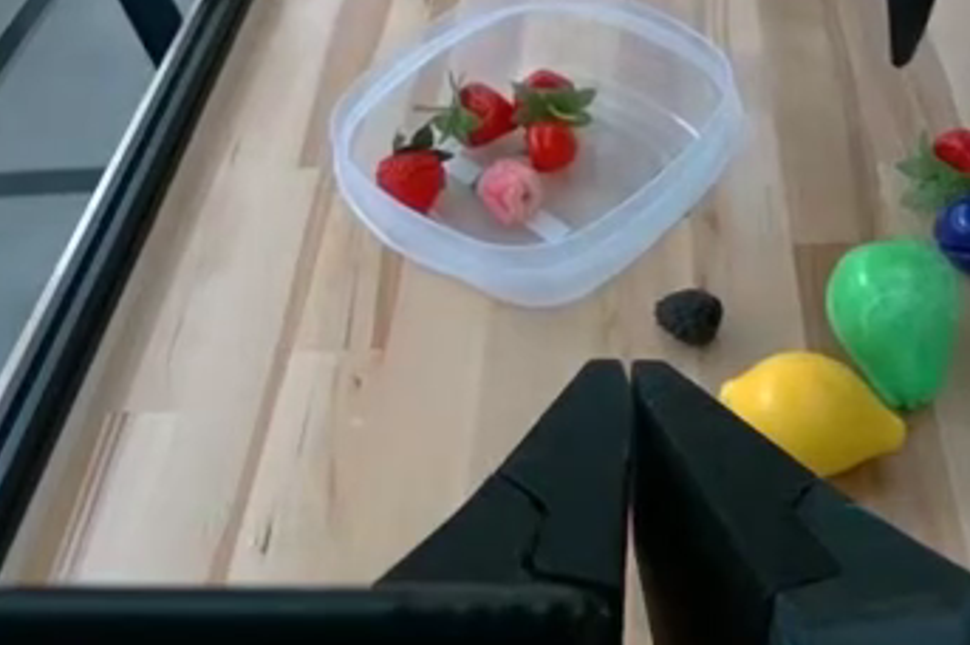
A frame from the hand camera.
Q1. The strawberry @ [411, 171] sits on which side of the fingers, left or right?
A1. From what I can see, left.

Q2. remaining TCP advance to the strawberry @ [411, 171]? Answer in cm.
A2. 34.5 cm more.

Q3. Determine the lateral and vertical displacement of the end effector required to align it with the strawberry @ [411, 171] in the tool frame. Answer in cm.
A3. The in-plane displacement from the gripper axis to the strawberry @ [411, 171] amounts to 8.4 cm left and 6.3 cm down.

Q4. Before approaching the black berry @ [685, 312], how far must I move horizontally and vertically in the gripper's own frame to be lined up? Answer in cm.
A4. The gripper should go 4.2 cm right and 9.9 cm down.

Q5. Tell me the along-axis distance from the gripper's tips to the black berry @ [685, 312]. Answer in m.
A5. About 0.254 m along the axis.

